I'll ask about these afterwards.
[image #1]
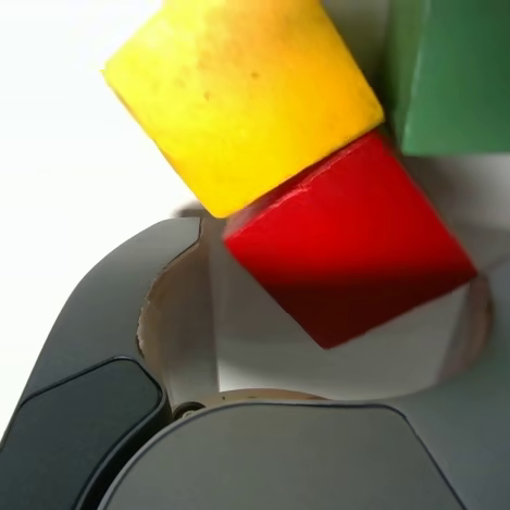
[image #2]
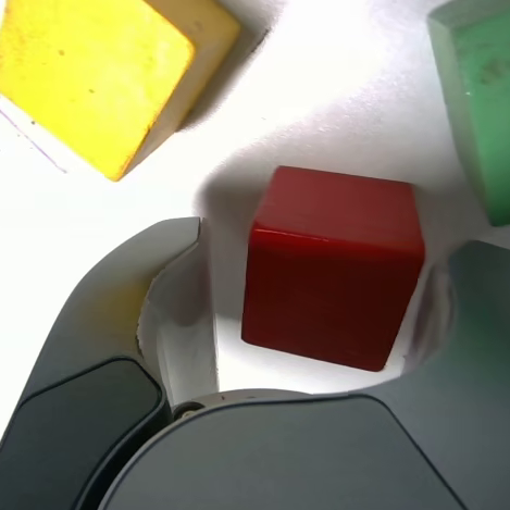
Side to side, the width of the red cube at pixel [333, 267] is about 39 mm.
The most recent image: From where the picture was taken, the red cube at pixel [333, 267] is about 99 mm away.
